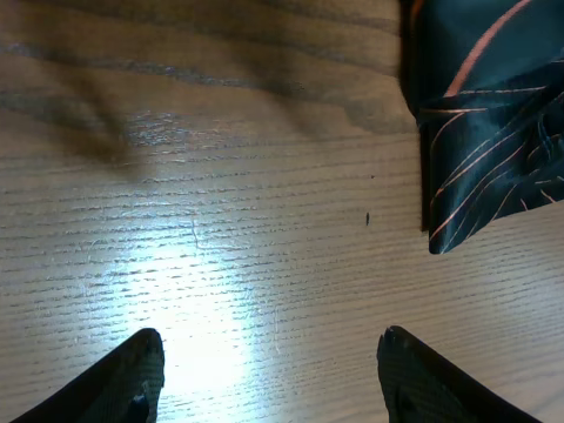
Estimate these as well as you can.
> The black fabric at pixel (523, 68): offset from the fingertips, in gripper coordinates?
right 101 millimetres, then up 57 millimetres, then forward 91 millimetres
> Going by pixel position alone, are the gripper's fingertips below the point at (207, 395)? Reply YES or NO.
NO
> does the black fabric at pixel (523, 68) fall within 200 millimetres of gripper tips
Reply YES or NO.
YES
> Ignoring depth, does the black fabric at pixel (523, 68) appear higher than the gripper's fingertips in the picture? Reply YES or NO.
YES
